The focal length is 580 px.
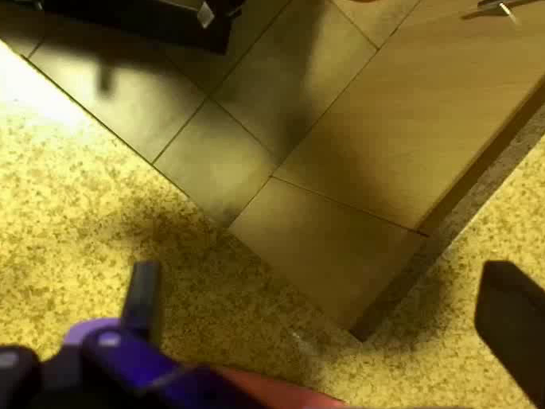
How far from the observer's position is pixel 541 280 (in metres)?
0.596

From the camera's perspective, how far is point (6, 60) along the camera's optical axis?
0.439 m

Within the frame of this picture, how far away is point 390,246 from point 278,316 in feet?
0.767

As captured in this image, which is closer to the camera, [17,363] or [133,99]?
[17,363]

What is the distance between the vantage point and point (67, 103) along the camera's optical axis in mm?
456

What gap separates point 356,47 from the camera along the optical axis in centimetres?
139.3

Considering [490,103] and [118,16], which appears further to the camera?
[118,16]

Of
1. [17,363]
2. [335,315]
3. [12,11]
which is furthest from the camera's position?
[12,11]

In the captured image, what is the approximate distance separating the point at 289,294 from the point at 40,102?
10.56 inches

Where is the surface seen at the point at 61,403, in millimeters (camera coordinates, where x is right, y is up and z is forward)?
(-40, -38, 106)

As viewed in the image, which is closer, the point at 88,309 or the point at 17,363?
the point at 17,363

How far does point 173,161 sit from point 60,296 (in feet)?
2.801

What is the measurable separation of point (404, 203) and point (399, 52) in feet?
1.913

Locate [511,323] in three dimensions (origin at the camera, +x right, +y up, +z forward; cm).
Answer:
(5.8, -2.9, 14.8)

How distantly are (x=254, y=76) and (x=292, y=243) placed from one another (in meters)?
0.514

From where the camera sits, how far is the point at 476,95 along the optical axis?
81.1 cm

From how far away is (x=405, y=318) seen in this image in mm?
563

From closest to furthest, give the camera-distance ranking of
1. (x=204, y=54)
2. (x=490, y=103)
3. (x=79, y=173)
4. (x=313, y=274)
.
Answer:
(x=79, y=173) → (x=490, y=103) → (x=313, y=274) → (x=204, y=54)

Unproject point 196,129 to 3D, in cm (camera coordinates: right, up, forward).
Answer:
(-17.3, 17.0, 131.4)

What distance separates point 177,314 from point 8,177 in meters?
0.183

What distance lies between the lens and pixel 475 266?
57.5 cm

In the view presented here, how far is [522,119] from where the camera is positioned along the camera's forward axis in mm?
658

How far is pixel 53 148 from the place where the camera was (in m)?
0.456
